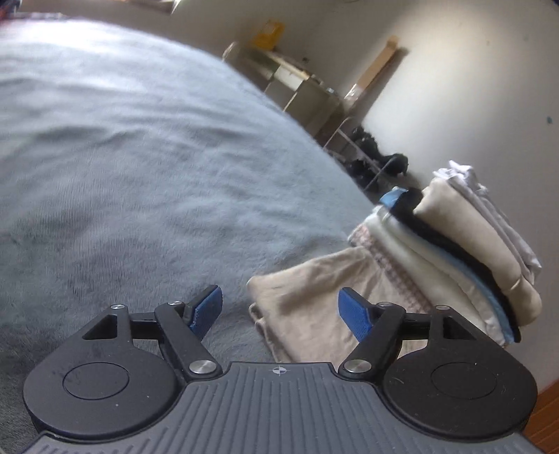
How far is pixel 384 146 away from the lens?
1.559m

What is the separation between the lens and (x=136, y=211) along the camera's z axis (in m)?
0.212

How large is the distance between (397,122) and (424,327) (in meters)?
1.733

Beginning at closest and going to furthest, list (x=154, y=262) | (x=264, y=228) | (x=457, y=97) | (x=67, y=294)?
1. (x=67, y=294)
2. (x=154, y=262)
3. (x=264, y=228)
4. (x=457, y=97)

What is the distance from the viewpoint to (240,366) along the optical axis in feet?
0.208

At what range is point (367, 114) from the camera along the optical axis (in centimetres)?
160.2

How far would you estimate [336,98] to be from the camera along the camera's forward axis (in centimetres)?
158.6

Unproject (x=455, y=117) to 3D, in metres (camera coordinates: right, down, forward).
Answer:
(1.077, -0.690, 1.232)

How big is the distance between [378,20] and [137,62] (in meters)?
1.891

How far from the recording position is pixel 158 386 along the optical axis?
0.162 ft

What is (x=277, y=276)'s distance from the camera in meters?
0.240

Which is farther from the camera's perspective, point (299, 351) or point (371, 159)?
point (371, 159)

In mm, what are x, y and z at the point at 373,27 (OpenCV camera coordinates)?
(717, -1550, 1462)

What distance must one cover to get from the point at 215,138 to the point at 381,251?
325 mm

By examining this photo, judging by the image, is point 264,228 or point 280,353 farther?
point 264,228

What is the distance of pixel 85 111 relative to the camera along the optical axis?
0.839ft

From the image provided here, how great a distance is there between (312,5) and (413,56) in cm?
94.2
